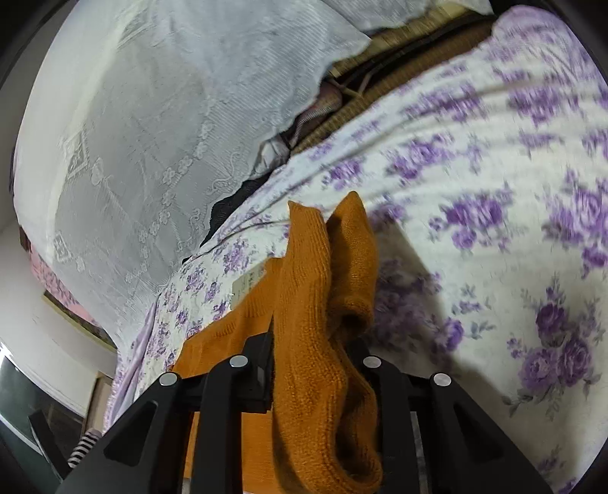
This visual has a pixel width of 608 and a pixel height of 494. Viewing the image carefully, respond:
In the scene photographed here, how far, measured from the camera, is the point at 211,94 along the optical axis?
0.383m

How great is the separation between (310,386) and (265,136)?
1.668 ft

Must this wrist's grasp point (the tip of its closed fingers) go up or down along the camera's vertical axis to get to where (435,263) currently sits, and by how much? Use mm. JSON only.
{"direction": "up", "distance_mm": 34}

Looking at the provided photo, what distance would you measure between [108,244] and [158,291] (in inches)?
10.21

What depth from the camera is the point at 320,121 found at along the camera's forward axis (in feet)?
1.454

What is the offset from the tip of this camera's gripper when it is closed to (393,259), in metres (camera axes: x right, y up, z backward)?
(0.060, 0.036, -0.028)

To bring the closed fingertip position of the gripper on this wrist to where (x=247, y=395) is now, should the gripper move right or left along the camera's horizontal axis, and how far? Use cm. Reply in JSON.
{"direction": "left", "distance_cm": 2.1}

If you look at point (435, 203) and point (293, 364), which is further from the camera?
point (435, 203)

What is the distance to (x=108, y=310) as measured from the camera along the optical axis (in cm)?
74.1

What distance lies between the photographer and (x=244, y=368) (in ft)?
0.246

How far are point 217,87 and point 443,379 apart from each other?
562mm

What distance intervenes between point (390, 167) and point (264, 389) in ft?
0.707

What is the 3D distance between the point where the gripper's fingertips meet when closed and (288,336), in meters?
0.045

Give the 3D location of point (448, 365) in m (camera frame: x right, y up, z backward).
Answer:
(0.070, -0.052, -0.091)

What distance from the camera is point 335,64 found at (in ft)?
1.115

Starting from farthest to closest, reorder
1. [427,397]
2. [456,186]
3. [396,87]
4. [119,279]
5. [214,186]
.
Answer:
1. [119,279]
2. [214,186]
3. [396,87]
4. [456,186]
5. [427,397]

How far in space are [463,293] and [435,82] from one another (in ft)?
0.877

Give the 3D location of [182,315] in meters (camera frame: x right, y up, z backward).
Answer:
(-0.244, -0.112, -0.411)

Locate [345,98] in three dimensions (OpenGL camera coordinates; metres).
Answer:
(0.089, 0.357, -0.430)

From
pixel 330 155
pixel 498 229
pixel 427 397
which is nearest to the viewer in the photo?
pixel 427 397

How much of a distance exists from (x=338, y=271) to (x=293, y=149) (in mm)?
452

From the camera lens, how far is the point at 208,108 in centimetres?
40.9

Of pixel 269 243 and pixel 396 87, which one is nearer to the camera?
pixel 269 243

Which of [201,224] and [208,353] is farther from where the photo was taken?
[201,224]

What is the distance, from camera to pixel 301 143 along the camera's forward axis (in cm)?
47.6

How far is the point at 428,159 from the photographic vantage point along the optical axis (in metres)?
0.176

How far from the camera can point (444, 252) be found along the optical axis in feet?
0.426
